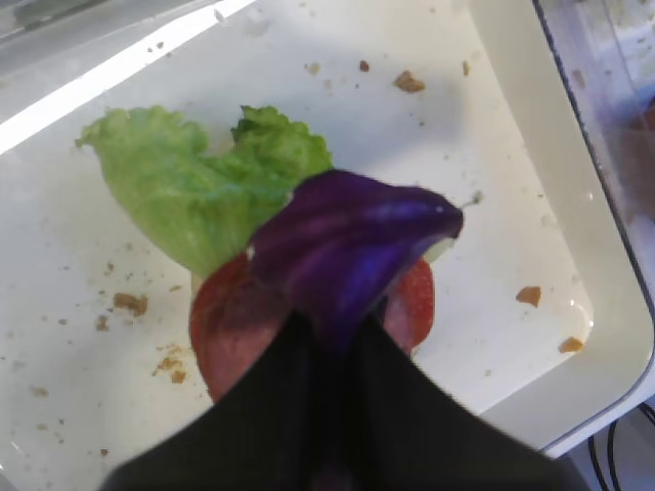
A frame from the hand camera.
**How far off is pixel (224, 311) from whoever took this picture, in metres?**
0.139

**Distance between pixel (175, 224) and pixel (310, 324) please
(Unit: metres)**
0.060

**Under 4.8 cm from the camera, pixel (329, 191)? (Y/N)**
N

